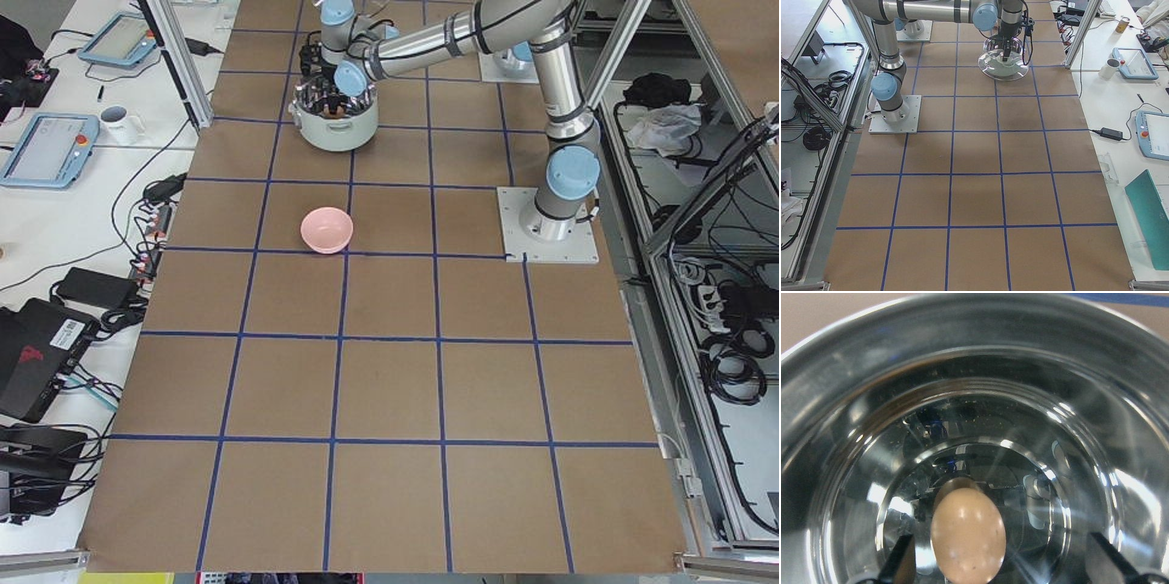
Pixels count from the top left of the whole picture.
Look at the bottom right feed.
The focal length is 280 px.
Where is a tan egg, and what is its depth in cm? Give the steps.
Pixel: (967, 529)
Edges: (931, 530), (1005, 530)
Size in the image = 1005 − 931 = 74 px
Real size ≈ 4.2 cm
Distance from the camera = focal length × real size / size in the image = 280 × 4.2 / 74 = 15.9 cm
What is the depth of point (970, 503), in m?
0.155
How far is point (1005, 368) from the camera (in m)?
0.142
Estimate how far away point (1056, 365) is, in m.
0.133
